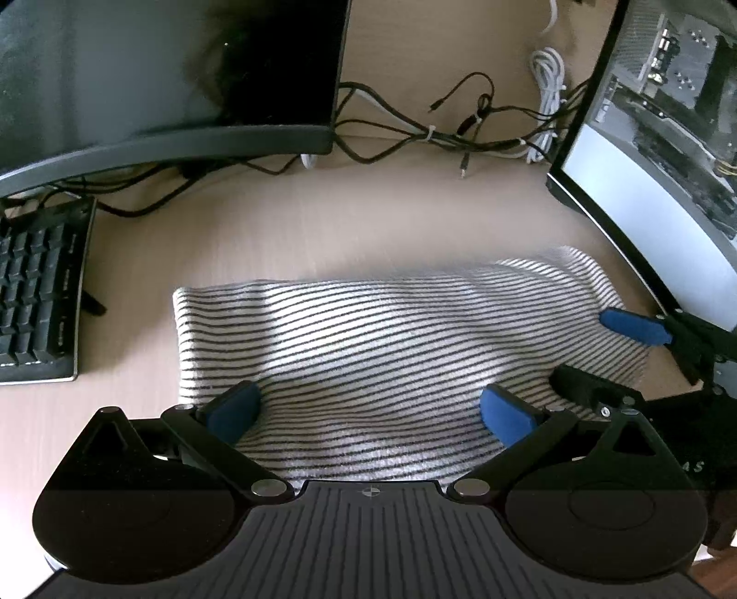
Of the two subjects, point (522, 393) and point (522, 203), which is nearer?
point (522, 393)

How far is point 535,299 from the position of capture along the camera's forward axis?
0.653ft

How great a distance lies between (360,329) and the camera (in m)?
0.159

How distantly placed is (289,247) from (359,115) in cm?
22.1

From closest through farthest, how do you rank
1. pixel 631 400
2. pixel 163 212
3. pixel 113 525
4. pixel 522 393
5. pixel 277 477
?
pixel 113 525 < pixel 277 477 < pixel 631 400 < pixel 522 393 < pixel 163 212

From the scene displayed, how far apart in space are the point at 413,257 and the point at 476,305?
4.28 inches

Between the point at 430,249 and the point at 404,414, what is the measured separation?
0.182 m

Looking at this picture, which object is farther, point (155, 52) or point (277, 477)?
point (155, 52)

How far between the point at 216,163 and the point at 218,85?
0.179 meters

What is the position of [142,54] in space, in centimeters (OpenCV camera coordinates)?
(-12.1, -13.3, 11.7)

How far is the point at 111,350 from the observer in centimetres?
17.5

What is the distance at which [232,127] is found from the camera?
0.165 metres

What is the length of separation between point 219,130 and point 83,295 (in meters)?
0.151

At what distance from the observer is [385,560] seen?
43 millimetres

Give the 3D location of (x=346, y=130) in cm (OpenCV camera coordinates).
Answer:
(-2.8, -21.6, 39.2)

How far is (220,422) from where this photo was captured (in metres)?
0.103

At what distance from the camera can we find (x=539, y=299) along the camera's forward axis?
7.88 inches

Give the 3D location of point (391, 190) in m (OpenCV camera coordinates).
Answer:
(0.023, -0.116, 0.341)

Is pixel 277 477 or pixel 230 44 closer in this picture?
pixel 277 477

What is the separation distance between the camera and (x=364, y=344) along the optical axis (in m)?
0.155

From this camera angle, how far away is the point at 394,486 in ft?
0.203

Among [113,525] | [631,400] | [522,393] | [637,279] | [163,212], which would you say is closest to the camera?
[113,525]

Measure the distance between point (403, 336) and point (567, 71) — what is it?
49.6cm
